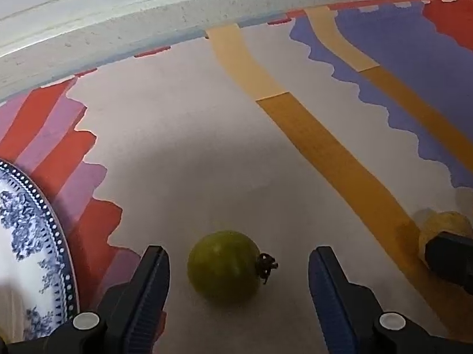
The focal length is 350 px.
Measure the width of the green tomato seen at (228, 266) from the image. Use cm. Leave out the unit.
2.8
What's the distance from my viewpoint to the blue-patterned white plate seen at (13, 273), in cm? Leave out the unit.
12.4
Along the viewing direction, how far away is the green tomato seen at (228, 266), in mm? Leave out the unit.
118
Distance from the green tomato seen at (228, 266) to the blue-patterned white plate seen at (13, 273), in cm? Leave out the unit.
9.4
